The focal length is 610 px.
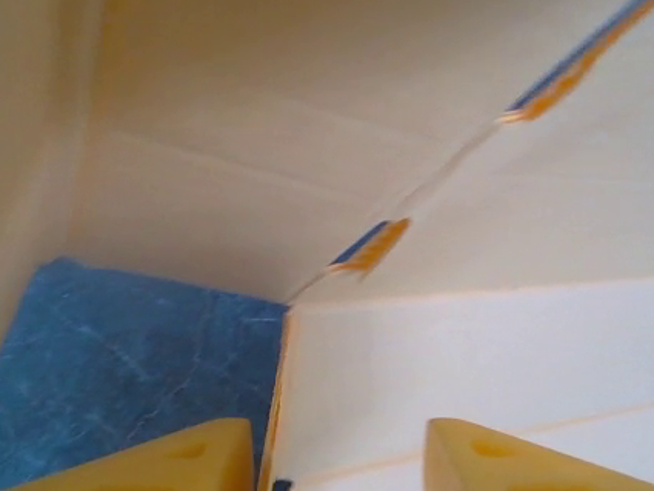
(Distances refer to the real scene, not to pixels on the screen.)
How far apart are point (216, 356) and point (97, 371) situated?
0.100 ft

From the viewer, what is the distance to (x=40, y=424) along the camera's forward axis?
0.151 m

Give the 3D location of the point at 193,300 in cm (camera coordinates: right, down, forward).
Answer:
(-3.7, 1.5, 16.9)

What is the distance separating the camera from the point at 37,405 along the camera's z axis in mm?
152

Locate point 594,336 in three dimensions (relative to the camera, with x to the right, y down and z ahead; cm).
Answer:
(7.1, 2.4, 16.2)

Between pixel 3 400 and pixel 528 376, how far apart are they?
0.428 feet

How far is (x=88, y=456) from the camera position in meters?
0.152

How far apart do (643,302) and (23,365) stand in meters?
0.166

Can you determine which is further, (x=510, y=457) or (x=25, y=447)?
(x=25, y=447)

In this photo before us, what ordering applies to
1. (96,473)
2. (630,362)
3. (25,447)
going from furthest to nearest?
(630,362)
(25,447)
(96,473)

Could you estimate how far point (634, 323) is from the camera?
16.8 centimetres

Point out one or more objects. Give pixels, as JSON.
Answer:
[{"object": "paper box", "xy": [507, 344]}]

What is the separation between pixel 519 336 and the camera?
0.150 metres

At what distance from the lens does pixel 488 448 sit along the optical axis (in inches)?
3.15

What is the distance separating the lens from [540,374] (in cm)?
15.5

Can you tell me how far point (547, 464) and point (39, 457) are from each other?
0.125m

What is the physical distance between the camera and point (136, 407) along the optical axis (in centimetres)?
15.8
